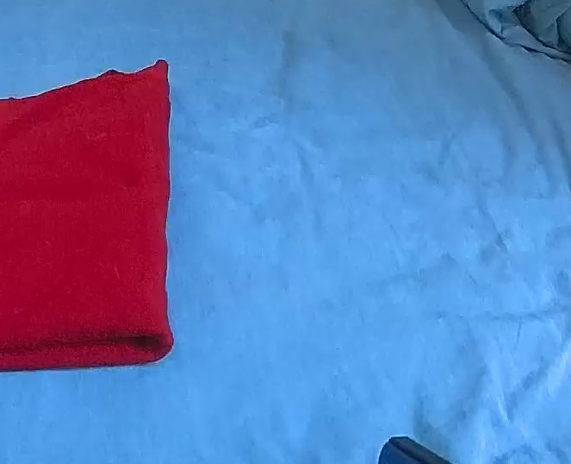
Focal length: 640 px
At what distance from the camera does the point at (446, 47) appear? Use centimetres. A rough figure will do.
63 cm.
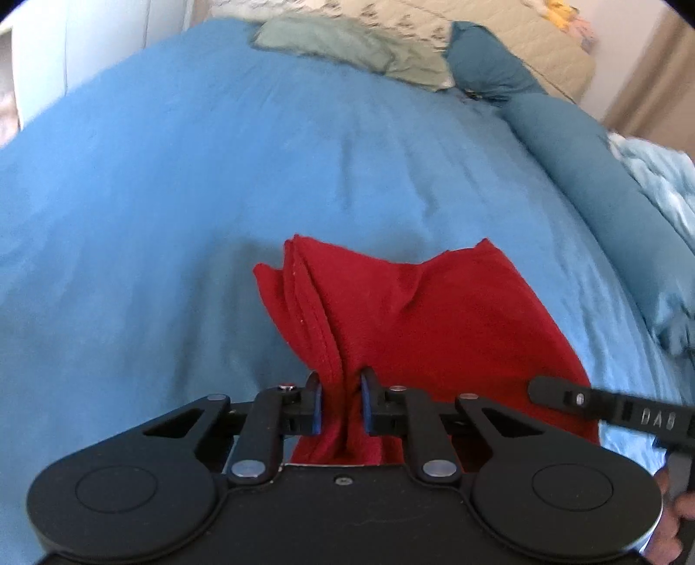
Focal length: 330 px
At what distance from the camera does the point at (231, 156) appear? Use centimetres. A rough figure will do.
36 cm.
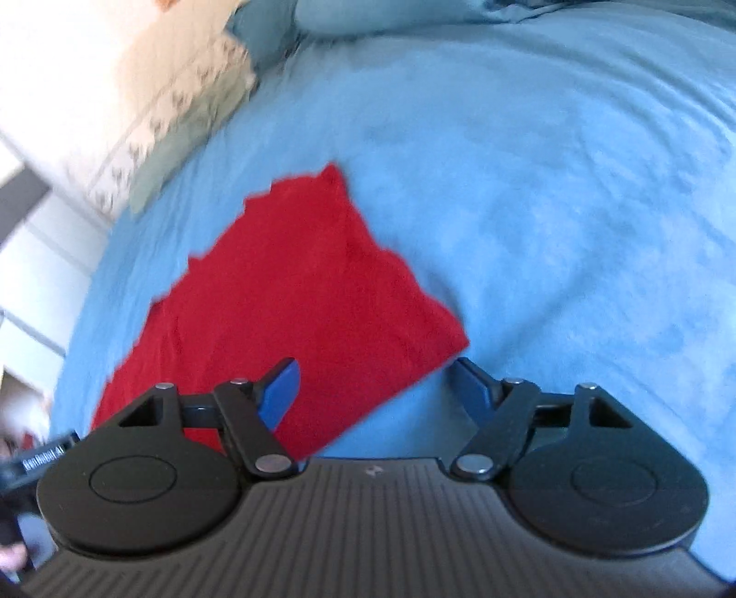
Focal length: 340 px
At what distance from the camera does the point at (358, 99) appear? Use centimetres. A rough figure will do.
30 cm.
